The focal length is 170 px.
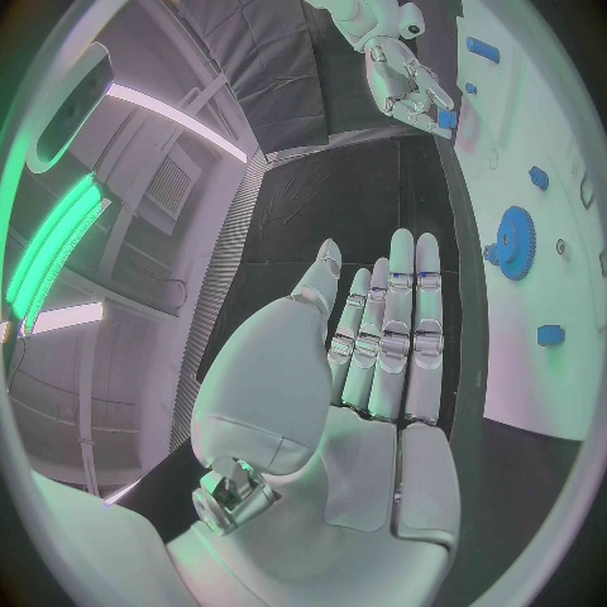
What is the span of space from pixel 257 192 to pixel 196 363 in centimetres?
128.2

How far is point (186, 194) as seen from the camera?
1.564 m

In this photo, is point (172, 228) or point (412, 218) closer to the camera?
point (412, 218)

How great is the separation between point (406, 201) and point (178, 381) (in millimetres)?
2126

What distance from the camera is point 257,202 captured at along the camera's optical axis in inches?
50.32

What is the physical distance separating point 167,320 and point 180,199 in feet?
3.620

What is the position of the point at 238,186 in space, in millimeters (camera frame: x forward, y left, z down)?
(1598, 732, -1025)

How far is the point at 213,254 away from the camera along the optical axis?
1.505 m

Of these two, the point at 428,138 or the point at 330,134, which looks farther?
the point at 330,134

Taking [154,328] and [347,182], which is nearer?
[347,182]

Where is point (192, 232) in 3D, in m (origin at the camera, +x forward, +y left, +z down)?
(1.637, 1.291, -0.670)

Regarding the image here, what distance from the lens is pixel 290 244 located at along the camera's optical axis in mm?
984

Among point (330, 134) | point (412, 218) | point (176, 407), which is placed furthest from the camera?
point (176, 407)

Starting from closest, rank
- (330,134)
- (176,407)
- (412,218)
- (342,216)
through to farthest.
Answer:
(412,218) → (342,216) → (330,134) → (176,407)

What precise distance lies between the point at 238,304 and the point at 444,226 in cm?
120.5

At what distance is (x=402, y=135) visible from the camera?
769 millimetres

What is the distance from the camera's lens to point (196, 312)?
56.21 inches

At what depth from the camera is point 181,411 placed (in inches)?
48.49

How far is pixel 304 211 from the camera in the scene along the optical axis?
991 mm

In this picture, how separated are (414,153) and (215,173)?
7.194 ft

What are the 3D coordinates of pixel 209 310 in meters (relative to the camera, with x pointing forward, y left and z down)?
(1.311, 0.818, 0.032)

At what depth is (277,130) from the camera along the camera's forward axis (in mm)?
1011

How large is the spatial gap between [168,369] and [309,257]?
1.715 meters
